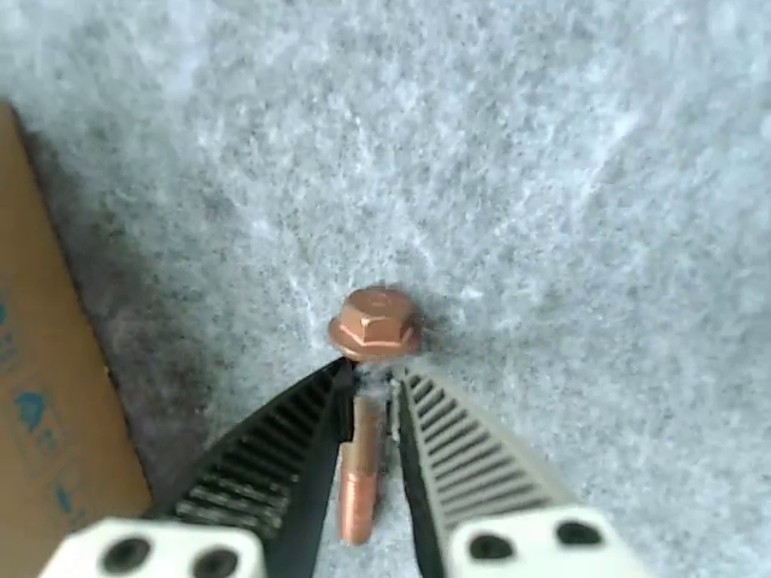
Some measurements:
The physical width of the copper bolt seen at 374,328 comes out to 0.019 metres.
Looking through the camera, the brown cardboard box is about 0.123 metres away.
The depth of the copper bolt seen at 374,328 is 0.111 metres.
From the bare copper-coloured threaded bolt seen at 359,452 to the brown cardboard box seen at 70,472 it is 0.065 metres.
